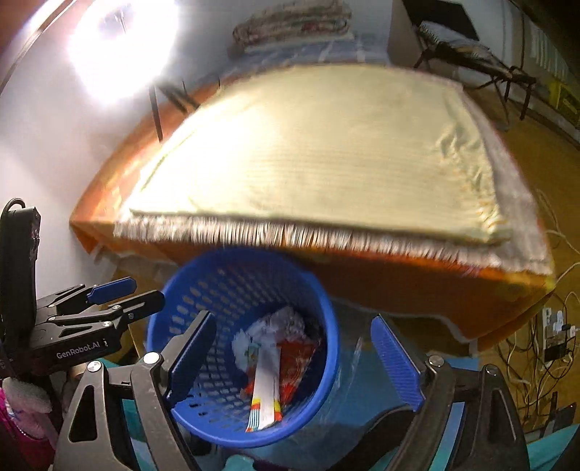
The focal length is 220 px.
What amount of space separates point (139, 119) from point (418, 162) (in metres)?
1.088

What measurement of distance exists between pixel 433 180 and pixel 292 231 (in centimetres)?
16.7

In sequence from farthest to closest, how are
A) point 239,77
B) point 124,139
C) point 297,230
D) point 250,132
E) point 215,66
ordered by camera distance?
point 215,66, point 124,139, point 239,77, point 250,132, point 297,230

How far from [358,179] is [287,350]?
31.4 cm

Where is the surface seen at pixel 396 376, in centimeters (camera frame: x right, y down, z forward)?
(4.4, 5.3, 7.5)

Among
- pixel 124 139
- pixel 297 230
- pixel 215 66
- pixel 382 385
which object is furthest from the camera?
pixel 215 66

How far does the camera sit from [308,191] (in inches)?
8.92

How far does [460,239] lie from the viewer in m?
0.167

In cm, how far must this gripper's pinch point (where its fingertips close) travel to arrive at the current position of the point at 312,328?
30.0

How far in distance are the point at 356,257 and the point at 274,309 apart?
1.001 ft

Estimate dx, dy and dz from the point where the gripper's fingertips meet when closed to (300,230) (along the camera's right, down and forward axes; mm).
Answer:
(7, -56, 82)

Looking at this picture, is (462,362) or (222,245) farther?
(462,362)

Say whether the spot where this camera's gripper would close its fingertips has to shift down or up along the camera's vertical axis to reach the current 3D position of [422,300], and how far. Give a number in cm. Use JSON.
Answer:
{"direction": "down", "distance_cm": 2.7}

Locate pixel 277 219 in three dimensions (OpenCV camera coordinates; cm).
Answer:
(-1.4, -3.2, 22.2)

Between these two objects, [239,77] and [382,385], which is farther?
[239,77]

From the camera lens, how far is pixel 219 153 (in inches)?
11.83

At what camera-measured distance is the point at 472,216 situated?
0.170 metres

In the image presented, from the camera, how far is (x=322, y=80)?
371 millimetres

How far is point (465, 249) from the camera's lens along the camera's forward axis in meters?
0.165

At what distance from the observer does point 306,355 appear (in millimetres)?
367

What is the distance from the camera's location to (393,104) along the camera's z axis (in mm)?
285

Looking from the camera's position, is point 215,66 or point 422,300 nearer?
point 422,300

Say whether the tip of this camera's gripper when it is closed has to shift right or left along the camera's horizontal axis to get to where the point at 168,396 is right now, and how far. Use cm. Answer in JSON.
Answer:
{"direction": "left", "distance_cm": 4.3}

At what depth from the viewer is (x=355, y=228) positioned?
0.651ft

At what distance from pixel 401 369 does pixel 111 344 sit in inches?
6.25

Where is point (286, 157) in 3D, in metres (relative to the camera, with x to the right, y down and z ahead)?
(-0.007, -0.118, 0.261)

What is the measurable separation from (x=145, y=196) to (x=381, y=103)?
1.384ft
